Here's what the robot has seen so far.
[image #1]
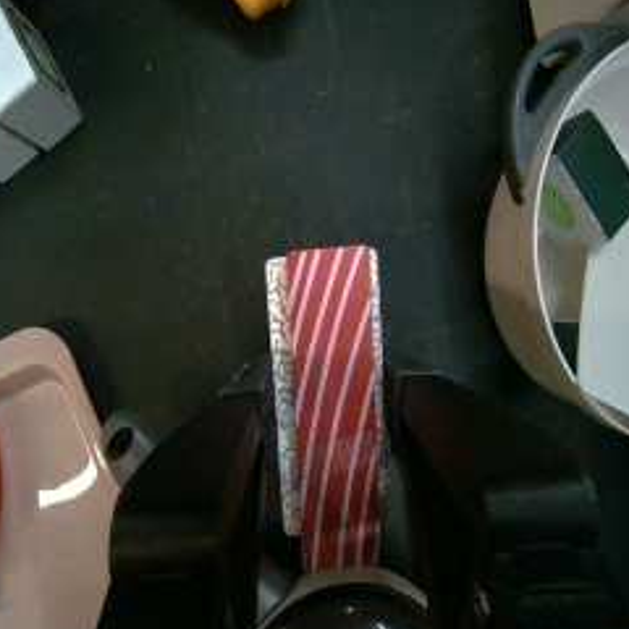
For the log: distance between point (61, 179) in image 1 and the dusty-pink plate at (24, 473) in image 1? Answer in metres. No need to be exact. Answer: distance from point (61, 179) in image 1 to the dusty-pink plate at (24, 473) in image 1 is roughly 0.11 m
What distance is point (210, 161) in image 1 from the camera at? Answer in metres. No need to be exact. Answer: Relative to the camera, point (210, 161) in image 1 sits at a depth of 0.21 m.
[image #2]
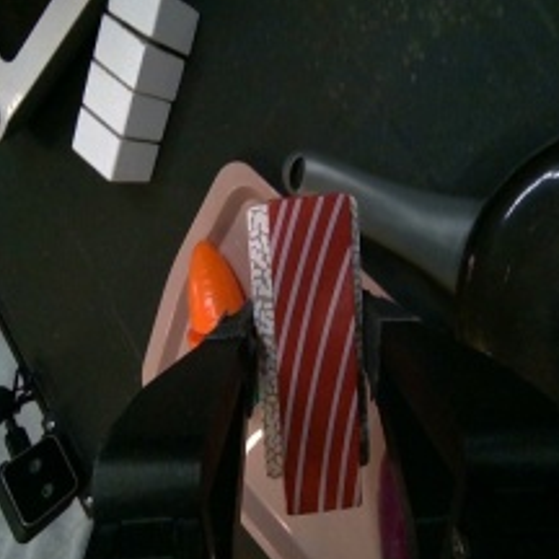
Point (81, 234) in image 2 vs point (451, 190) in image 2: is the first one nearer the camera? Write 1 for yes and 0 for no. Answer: 0
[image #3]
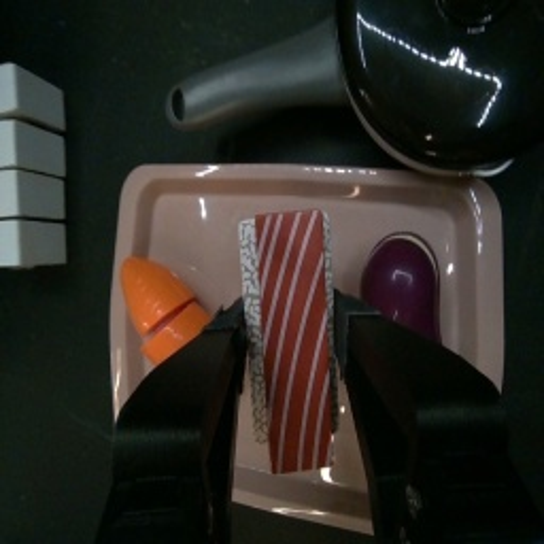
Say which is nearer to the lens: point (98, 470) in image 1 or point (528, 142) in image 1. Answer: Point (98, 470) in image 1 and point (528, 142) in image 1 differ in depth, and the closer of them is point (528, 142) in image 1.
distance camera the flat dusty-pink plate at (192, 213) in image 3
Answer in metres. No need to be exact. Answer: The range from the camera to the flat dusty-pink plate at (192, 213) in image 3 is 0.20 m.
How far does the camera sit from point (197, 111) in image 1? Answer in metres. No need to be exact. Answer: Point (197, 111) in image 1 appears at a camera distance of 0.21 m.
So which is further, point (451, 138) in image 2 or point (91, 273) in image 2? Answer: Comparing point (91, 273) in image 2 and point (451, 138) in image 2, the more distant object is point (91, 273) in image 2.
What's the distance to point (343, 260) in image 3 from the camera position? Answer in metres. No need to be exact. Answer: The z-distance from the camera to point (343, 260) in image 3 is 0.18 m.
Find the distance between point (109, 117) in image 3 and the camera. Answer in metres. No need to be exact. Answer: Measured from the camera, point (109, 117) in image 3 is 0.22 m away.
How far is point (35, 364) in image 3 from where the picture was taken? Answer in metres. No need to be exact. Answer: The depth of point (35, 364) in image 3 is 0.25 m.
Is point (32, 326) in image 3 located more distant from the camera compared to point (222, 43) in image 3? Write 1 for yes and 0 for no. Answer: 1
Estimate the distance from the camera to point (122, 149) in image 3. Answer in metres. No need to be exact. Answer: The range from the camera to point (122, 149) in image 3 is 0.22 m.
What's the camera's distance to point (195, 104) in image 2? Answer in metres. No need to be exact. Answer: The depth of point (195, 104) in image 2 is 0.27 m.
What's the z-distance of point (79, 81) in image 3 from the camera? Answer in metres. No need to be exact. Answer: The scene depth at point (79, 81) in image 3 is 0.23 m.
